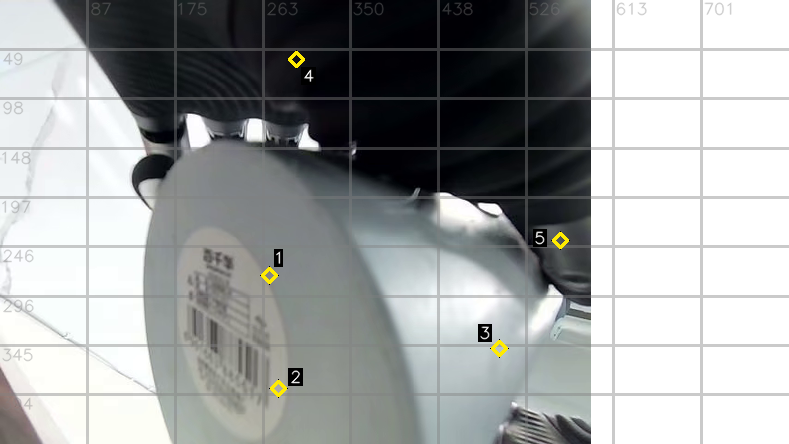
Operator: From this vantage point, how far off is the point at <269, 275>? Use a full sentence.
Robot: The camera sees the point at <269, 275> at a depth of 0.062 metres.
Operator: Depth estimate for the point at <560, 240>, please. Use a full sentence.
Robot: From the lens, the point at <560, 240> is about 0.074 metres away.
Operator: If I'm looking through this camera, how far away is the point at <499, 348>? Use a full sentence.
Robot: The distance between the lens and the point at <499, 348> is 0.065 metres.
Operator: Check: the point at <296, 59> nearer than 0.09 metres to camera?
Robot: Yes.
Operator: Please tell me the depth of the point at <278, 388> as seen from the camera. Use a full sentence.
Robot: Looking through the camera, the point at <278, 388> is about 0.065 metres away.
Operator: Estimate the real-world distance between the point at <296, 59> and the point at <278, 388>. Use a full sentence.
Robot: The Euclidean distance from the point at <296, 59> to the point at <278, 388> measures 0.070 metres.
